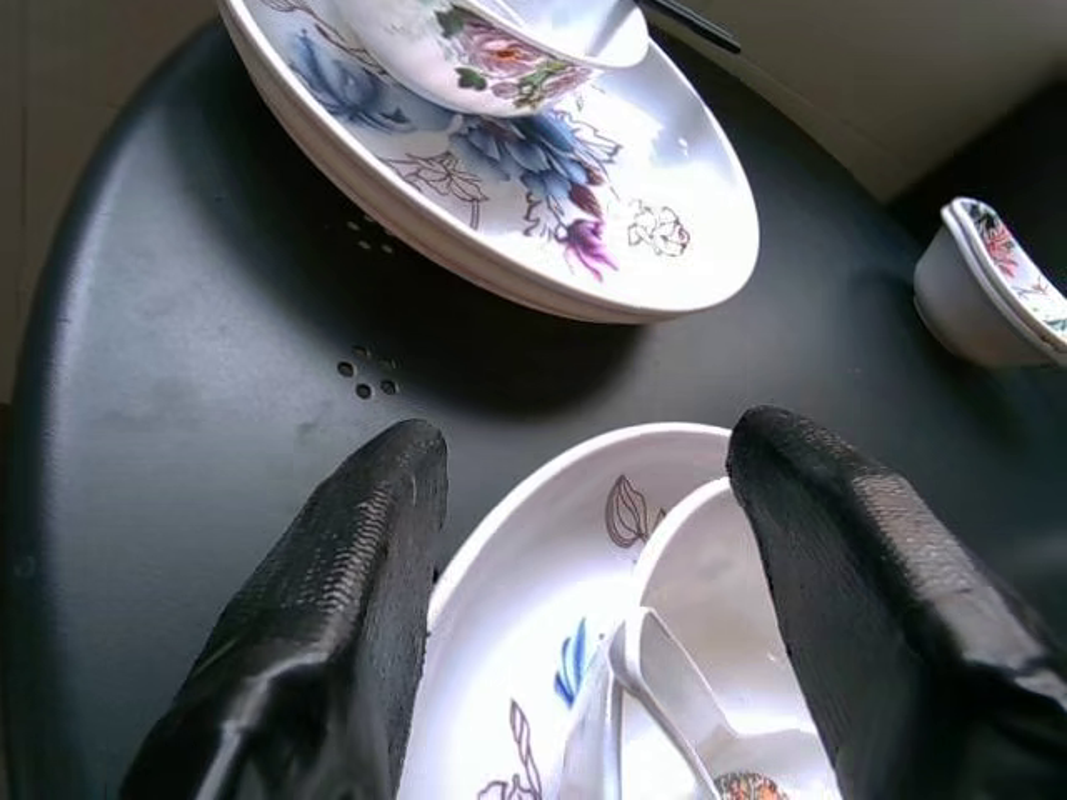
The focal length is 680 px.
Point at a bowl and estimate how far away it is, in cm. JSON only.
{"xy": [475, 57], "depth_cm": 18.9}
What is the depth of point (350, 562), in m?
0.064
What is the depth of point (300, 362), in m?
0.164
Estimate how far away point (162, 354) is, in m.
0.147
